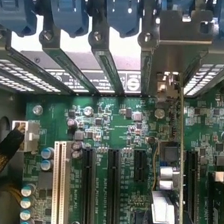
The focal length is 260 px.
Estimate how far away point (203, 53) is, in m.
0.109
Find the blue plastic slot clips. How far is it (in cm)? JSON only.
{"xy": [122, 0], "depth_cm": 9.1}
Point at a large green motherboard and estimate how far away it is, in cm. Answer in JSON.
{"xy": [128, 159], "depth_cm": 21.2}
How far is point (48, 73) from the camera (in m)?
0.151
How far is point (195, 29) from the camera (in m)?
0.100
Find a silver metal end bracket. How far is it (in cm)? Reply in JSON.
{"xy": [167, 60], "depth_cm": 11.9}
